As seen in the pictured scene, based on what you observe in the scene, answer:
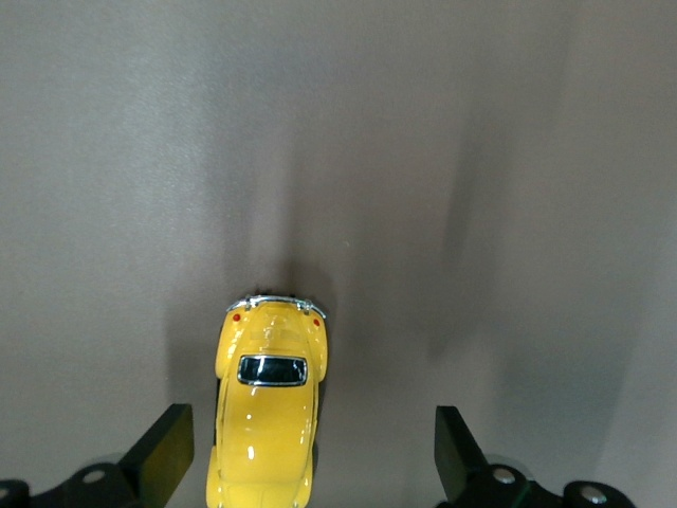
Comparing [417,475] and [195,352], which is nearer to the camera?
[195,352]

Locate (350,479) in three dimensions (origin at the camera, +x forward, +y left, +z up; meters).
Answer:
(0.207, -0.004, -0.112)

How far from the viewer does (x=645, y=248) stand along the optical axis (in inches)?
7.85

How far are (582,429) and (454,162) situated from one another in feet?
0.542

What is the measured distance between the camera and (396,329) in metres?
0.190

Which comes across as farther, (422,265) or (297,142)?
(422,265)

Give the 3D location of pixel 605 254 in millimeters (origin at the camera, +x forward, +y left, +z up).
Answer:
(197, -128, 2)

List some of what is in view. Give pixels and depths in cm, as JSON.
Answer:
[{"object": "yellow beetle car", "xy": [266, 418], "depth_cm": 15.0}]

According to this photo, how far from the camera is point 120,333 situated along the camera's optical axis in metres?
0.171

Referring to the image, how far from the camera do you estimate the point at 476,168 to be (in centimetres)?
17.6

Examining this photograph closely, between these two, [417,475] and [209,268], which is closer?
[209,268]

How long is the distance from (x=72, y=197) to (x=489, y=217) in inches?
6.74

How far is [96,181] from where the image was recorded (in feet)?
0.509

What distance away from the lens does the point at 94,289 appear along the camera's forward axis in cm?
16.5

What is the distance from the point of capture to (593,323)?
0.206 metres

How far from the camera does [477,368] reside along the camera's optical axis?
0.662 ft

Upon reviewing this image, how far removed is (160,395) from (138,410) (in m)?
0.012

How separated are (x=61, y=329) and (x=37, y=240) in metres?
0.037
